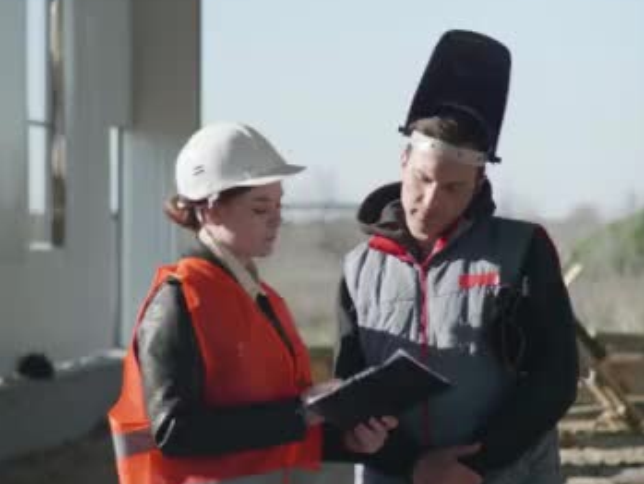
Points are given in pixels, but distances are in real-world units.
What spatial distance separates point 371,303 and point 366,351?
0.09m

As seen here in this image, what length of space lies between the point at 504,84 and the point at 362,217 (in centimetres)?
39

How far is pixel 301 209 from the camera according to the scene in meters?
14.8

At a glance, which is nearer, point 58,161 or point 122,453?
point 122,453

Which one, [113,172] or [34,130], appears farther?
[113,172]

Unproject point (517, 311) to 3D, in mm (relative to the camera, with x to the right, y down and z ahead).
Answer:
(368, 130, 3003)

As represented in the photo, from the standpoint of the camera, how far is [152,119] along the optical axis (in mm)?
12898

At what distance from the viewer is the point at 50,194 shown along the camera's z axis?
11.1 m

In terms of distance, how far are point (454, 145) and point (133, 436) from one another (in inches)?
32.1

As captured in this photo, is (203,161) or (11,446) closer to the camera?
(203,161)

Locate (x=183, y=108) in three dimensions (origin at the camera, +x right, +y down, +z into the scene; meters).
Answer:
(-1.11, -1.08, 12.90)

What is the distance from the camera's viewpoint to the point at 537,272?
303cm

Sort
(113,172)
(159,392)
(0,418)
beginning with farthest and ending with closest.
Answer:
(113,172) > (0,418) > (159,392)

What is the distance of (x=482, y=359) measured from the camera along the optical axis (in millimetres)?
3020

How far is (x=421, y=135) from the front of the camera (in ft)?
10.1

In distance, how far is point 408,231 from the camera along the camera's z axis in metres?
3.13

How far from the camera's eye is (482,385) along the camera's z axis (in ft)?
9.96

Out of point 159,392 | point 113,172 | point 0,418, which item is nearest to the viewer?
point 159,392

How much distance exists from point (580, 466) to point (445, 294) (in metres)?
6.59

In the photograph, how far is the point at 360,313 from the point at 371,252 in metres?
0.13

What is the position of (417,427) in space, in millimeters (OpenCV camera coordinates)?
(185, 357, 3079)

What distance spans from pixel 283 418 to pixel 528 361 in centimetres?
49

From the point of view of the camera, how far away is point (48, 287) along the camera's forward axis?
1084 centimetres
